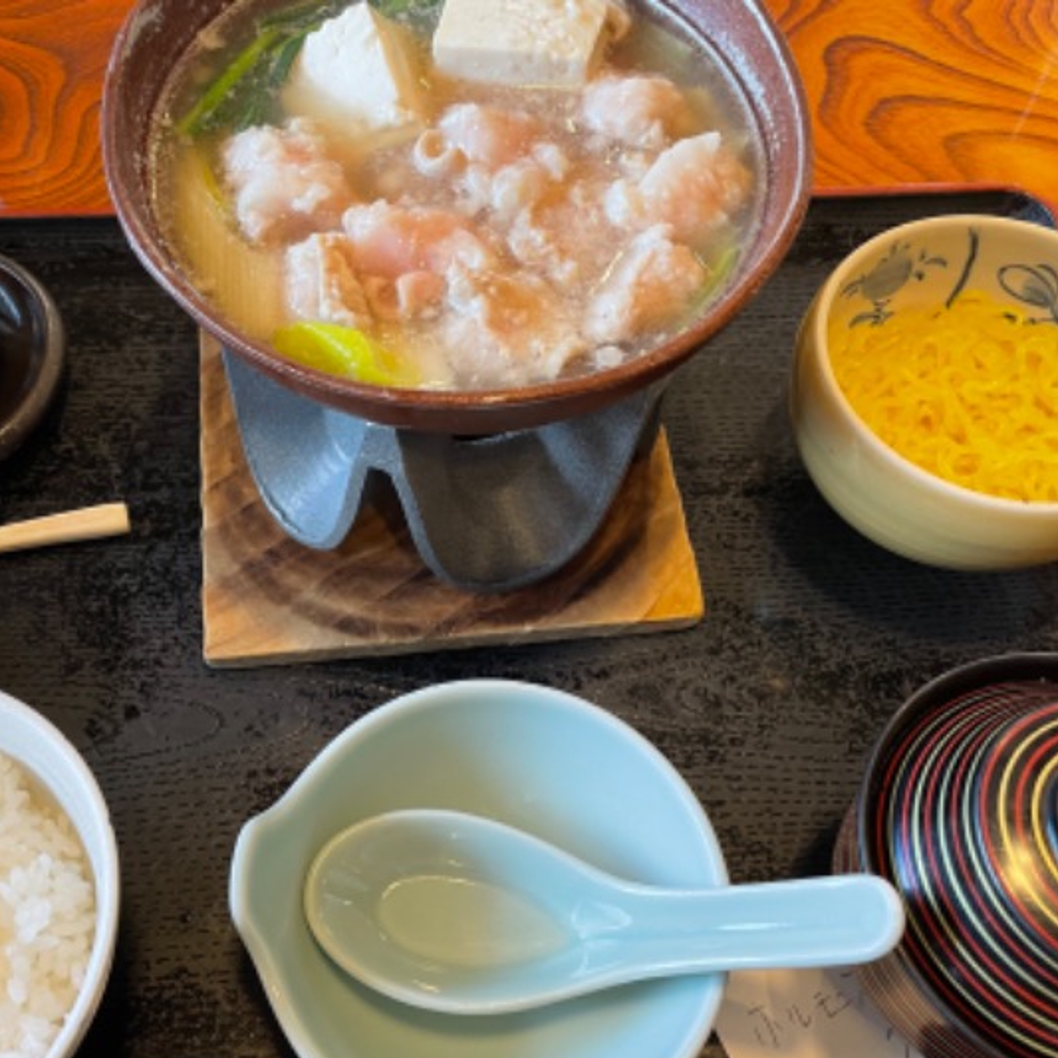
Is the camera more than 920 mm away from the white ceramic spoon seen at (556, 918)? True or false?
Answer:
False
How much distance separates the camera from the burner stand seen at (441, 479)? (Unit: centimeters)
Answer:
Around 43.0 cm.
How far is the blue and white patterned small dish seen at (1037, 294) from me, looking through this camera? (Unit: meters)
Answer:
0.466 m from the camera.
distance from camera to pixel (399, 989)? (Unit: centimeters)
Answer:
Somewhere near 37.7 cm.
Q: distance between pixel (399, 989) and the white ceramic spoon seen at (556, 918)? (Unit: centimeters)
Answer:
Roughly 4.3 cm in a straight line.
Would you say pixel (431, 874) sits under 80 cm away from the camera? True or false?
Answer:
True
